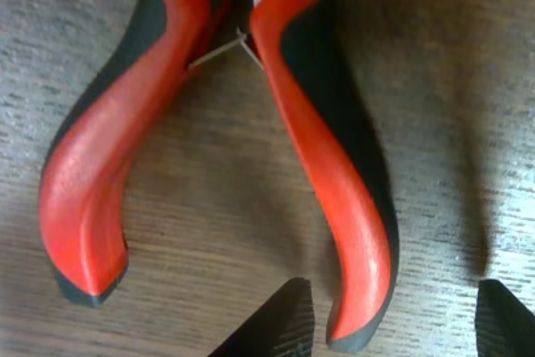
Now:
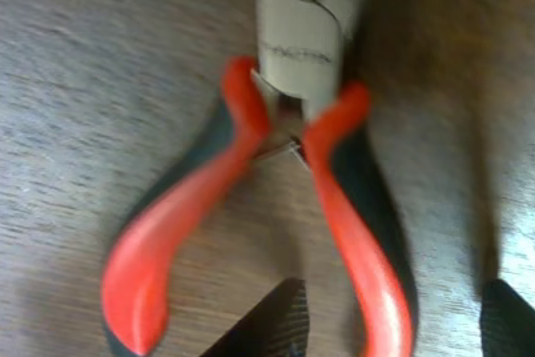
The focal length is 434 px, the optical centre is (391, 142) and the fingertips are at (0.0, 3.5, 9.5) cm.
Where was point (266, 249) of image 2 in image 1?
[228, 176]
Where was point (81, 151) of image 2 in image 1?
[1, 62]
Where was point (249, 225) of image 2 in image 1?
[206, 148]
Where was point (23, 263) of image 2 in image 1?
out of view
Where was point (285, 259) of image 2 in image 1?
[250, 187]
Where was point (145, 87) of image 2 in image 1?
out of view
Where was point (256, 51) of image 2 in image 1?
out of view
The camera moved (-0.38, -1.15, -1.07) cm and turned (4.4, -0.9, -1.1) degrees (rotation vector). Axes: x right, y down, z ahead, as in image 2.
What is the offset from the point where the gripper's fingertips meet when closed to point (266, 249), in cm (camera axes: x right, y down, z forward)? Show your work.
In image 1: (228, 176)
Lens distortion: small
With the camera's turn undone = (228, 176) rotated by (-4.4, 0.9, 1.1) degrees = (233, 206)
Shift in y = 206 - 249 = -43 px
Pixels from centre = 206 - 142 = 64 px
Depth = (focal length * move down - pixels from centre * move ahead) / shift = (434 * (-1.15) - 64 * (-1.07)) / (-43) = (-499.1 - (-68.48)) / (-43) = -430.62 / (-43) = 10.0 cm
Right of the camera = (x - centre x) * depth / focal length = (266 - 391) * 10.0 / 434 = -2.9 cm
Down from the camera = (y - centre y) * depth / focal length = (249 - 142) * 10.0 / 434 = 2.5 cm
From the fingertips = (right, down, depth) - fingertips = (-2.9, 2.5, 10.0) - (0.0, 3.5, 9.5) = (-2.9, -1.0, 0.5) cm
Between the fingers? maybe
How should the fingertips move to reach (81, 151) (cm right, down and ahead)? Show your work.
In image 1: (1, 62)
Lens distortion: small
With the camera's turn undone = (1, 62) rotated by (-4.4, 0.9, 1.1) degrees = (19, 90)
Shift in x = 19 - 81 = -62 px
Pixels from centre = 19 - 391 = -372 px
Depth = (focal length * move right - pixels from centre * move ahead) / shift = (434 * (-0.38) - (-372) * (-1.07)) / (-62) = (-164.92 - 398.04) / (-62) = -562.96 / (-62) = 9.1 cm
Right of the camera = (x - centre x) * depth / focal length = (81 - 391) * 9.1 / 434 = -6.5 cm
Down from the camera = (y - centre y) * depth / focal length = (151 - 142) * 9.1 / 434 = 0.2 cm
From the fingertips = (right, down, depth) - fingertips = (-6.5, 0.2, 9.1) - (0.0, 3.5, 9.5) = (-6.5, -3.3, -0.4) cm
Between the fingers? no
